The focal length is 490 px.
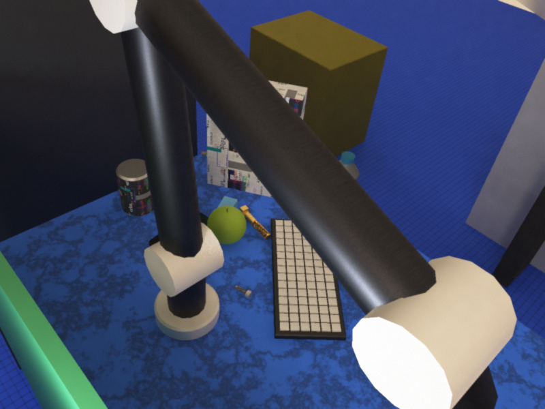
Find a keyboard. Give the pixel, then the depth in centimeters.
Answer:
[302,288], 95.8 centimeters

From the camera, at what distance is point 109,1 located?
20.74 inches

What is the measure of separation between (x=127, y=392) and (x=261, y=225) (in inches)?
17.04

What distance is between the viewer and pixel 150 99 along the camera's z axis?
602 millimetres

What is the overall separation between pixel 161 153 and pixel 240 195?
526 mm

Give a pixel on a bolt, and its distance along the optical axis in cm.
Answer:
(255,222), 107.7 cm

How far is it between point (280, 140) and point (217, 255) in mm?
403

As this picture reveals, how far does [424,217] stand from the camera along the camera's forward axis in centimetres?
238.0

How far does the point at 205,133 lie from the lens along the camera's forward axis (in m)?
2.754

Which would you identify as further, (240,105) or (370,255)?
(240,105)

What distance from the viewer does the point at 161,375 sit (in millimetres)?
819

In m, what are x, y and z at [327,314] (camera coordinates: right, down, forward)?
(0.103, 0.206, 0.919)

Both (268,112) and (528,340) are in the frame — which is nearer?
(268,112)

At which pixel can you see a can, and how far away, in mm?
[134, 187], 1027 mm

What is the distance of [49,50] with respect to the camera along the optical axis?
44.59 inches

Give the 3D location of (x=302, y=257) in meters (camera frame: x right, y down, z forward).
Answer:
(0.061, 0.109, 1.016)

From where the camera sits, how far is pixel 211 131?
108.5cm

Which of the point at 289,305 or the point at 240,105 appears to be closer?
the point at 240,105

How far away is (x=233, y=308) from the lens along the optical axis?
36.58 inches

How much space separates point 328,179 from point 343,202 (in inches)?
0.94
